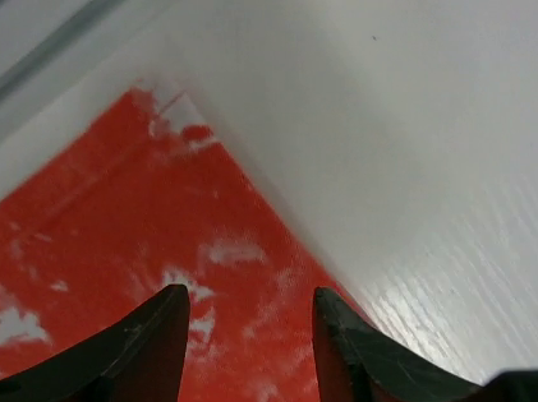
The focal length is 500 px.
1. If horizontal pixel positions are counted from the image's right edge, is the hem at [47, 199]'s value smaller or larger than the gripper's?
Larger
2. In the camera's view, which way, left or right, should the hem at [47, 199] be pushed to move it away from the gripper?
Left
